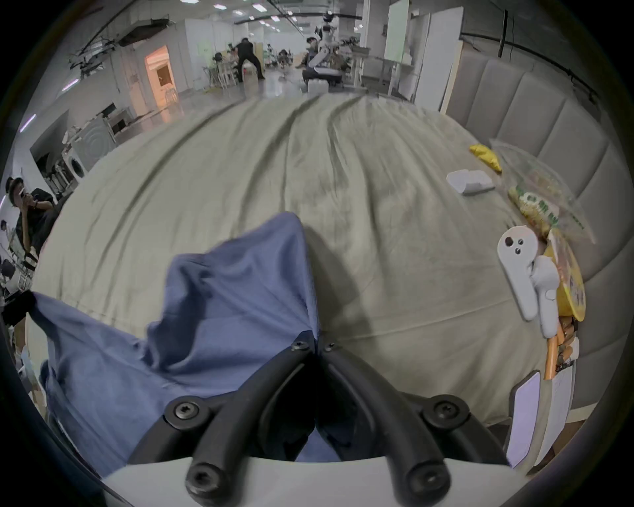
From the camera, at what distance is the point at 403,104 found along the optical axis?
51.8cm

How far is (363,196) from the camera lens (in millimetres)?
225

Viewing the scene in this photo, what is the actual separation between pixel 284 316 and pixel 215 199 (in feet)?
0.597

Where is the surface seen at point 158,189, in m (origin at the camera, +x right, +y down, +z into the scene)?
(-0.281, -0.113, 0.239)

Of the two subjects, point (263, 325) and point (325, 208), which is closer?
point (263, 325)

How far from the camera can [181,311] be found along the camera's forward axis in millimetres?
141

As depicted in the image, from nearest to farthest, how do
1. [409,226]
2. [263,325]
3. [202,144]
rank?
[263,325] < [409,226] < [202,144]

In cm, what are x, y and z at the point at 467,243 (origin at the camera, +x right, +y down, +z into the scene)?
(19.8, -1.4, 19.6)

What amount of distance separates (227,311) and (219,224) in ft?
0.342

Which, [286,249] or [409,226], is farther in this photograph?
[409,226]

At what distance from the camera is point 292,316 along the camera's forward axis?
0.459 ft

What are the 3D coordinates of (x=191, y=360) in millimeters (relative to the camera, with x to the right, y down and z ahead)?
(-111, 94, 123)

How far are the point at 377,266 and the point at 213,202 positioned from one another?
0.216 m

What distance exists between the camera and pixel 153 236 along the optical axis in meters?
0.190

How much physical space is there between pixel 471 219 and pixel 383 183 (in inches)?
5.83

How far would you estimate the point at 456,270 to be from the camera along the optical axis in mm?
177

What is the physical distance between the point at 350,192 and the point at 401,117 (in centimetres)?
42.4

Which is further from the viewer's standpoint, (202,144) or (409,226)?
(202,144)

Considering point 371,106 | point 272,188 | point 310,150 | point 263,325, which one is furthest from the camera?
point 371,106

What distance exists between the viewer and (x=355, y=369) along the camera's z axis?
0.067 metres

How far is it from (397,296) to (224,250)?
6.88 inches

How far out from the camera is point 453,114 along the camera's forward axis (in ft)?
1.547

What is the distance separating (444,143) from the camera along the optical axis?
343 millimetres
